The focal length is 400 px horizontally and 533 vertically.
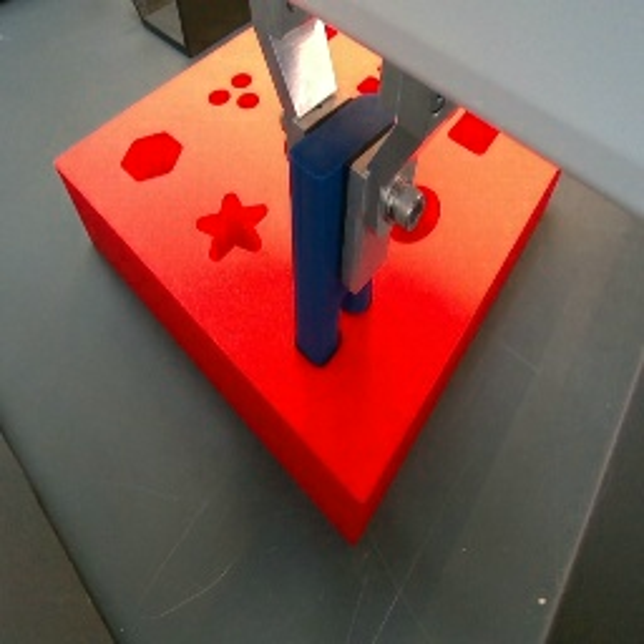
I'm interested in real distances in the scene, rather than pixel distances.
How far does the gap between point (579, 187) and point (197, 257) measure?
28.2cm

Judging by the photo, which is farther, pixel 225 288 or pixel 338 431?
pixel 225 288

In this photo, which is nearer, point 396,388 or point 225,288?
point 396,388

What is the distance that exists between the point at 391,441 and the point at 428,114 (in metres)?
0.09

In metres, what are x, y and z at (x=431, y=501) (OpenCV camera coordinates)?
(0.057, 0.064, 0.190)

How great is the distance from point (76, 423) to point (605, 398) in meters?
0.29

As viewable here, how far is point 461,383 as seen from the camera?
21.9 cm

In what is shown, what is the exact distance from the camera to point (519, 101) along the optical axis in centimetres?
6.5

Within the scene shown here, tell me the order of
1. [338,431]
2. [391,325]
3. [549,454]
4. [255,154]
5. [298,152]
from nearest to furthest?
[298,152] < [338,431] < [391,325] < [549,454] < [255,154]

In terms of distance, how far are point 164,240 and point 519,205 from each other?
0.19 m

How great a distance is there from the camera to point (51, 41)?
39.7cm

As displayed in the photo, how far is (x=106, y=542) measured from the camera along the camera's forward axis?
182 millimetres

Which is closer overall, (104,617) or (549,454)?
(104,617)

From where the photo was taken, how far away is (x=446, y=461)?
200mm

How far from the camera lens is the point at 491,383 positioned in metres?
0.22

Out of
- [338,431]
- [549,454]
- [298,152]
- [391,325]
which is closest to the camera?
[298,152]

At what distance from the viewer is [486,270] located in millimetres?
192

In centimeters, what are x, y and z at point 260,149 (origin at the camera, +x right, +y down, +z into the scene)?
(-3.2, -7.8, 23.4)

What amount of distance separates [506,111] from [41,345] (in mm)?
257

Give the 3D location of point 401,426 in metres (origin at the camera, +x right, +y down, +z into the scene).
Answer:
(0.034, 0.030, 0.156)

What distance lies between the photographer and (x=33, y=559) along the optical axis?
0.530ft

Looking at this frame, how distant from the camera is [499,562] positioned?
17.8 cm

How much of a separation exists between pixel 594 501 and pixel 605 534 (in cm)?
1.7
